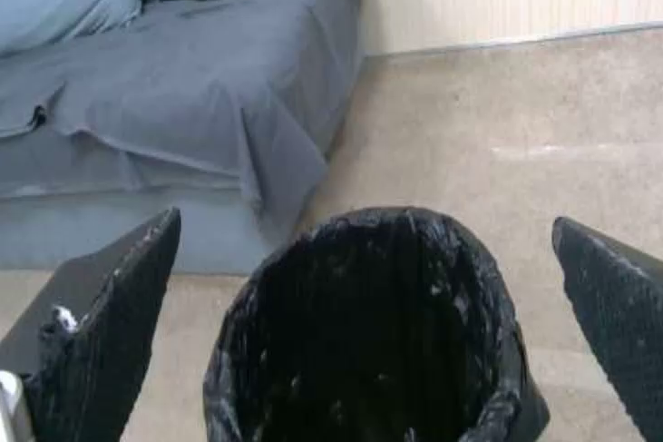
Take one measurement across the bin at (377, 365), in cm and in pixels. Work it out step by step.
Physical size ≈ 24.5 cm
Endpoints: (208, 368), (527, 363)
Size in pixels = sqrt((527 - 208)^2 + (368 - 363)^2) = 319 px
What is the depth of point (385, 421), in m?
0.566
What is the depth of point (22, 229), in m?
1.014
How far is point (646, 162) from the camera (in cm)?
78.2
